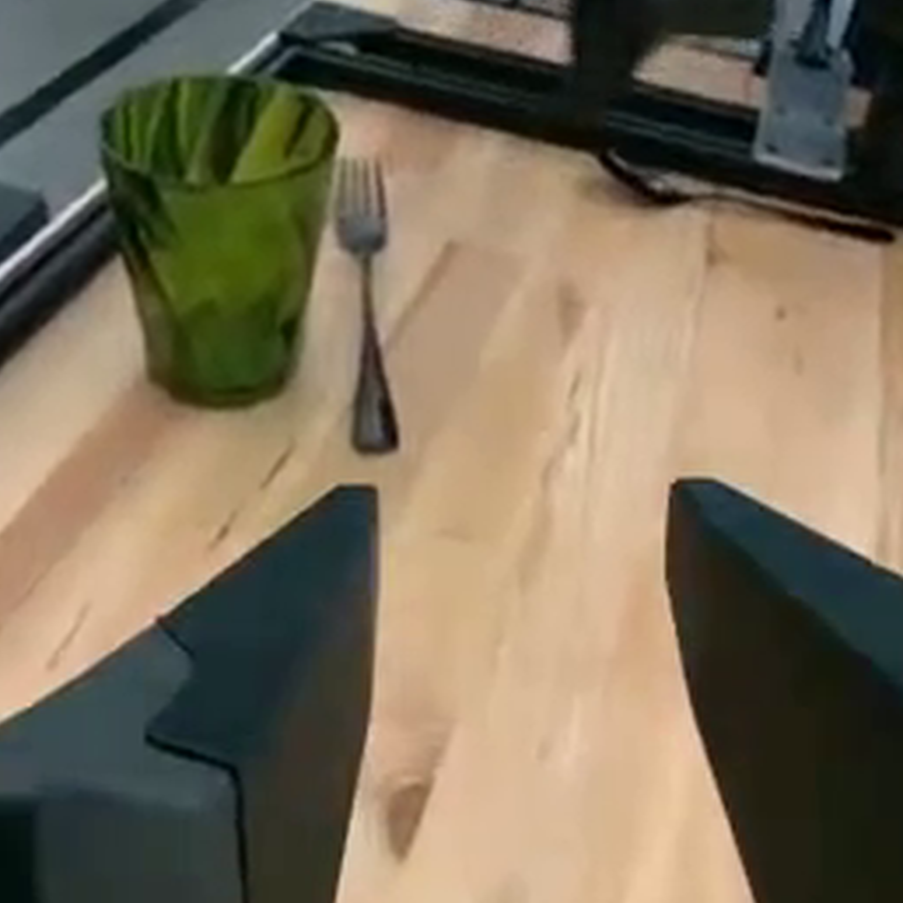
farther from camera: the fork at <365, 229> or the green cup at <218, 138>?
My answer is the fork.
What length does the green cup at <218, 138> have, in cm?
13.4 centimeters.
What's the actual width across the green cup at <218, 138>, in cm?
I'd say 7.5 centimeters.
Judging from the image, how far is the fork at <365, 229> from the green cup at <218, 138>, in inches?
Around 5.1 inches.
